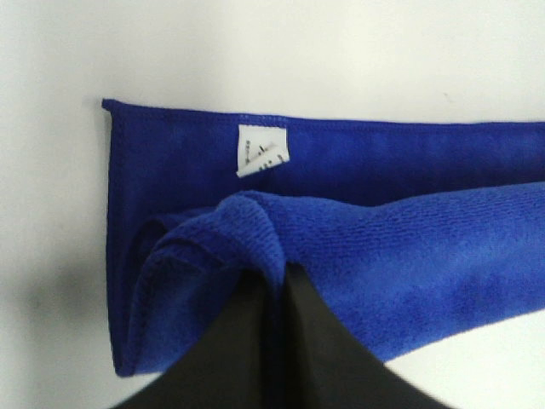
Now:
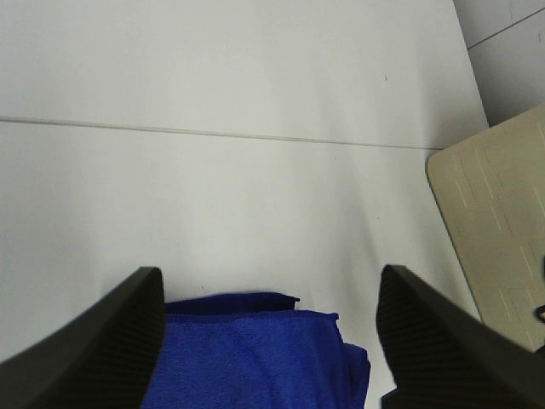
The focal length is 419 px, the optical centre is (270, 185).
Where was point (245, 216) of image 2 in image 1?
[511, 22]
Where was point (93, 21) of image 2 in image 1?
out of view
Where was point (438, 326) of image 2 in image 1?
on the gripper
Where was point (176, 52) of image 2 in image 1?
out of view
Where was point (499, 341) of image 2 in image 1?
on the gripper
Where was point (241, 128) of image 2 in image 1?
out of view
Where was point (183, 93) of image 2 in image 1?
out of view
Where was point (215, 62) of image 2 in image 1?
out of view
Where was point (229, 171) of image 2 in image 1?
out of view
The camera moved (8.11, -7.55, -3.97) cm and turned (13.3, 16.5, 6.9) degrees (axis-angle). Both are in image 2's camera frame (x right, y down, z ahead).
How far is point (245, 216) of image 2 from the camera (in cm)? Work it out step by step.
Same point in image 1: (511, 22)
Lens distortion: small
With the camera's turn undone = (511, 22) rotated by (-13.3, -16.5, -6.9) degrees = (349, 121)
Parallax in x = 349 - 245 = 104 px
Pixels from centre = 349 - 270 = 79 px
Depth = (focal length · move right - pixels from centre · move ahead) / parallax = (419 · 8.11 - 79 · (-3.97)) / 104 = (3398.09 - (-313.63)) / 104 = 3711.72 / 104 = 35.7 cm
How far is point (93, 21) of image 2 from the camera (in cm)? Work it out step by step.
Same point in image 1: out of view, so can't triangulate
Depth by eye ≈ 32.4 cm
